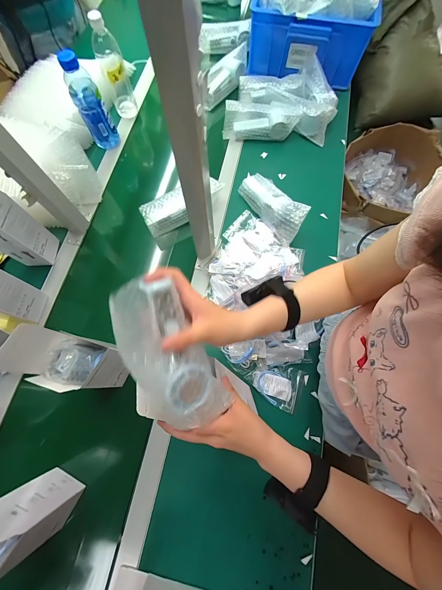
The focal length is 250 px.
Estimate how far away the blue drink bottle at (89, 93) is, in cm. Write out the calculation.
Edge pixels: (63, 49), (112, 148)
Real span ~ 28.9 cm
Span in pixels = sqrt((112 - 63)**2 + (148 - 49)**2) = 110 px
Distance = focal length * real span / span in pixels = 250 * 28.9 / 110 = 65.7 cm
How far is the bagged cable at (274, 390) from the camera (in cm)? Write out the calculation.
Edge pixels: (251, 382), (302, 382)
Real span ~ 10.6 cm
Span in pixels = 302 - 251 = 51 px
Distance = focal length * real span / span in pixels = 250 * 10.6 / 51 = 52.0 cm
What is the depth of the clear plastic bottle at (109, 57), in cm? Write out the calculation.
Edge pixels: (91, 10), (132, 118)
Real span ~ 31.9 cm
Span in pixels = sqrt((132 - 91)**2 + (118 - 10)**2) = 116 px
Distance = focal length * real span / span in pixels = 250 * 31.9 / 116 = 68.8 cm
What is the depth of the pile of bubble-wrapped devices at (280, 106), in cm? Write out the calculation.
Edge pixels: (225, 102), (337, 102)
Real span ~ 33.1 cm
Span in pixels = 337 - 225 = 112 px
Distance = focal length * real span / span in pixels = 250 * 33.1 / 112 = 73.9 cm
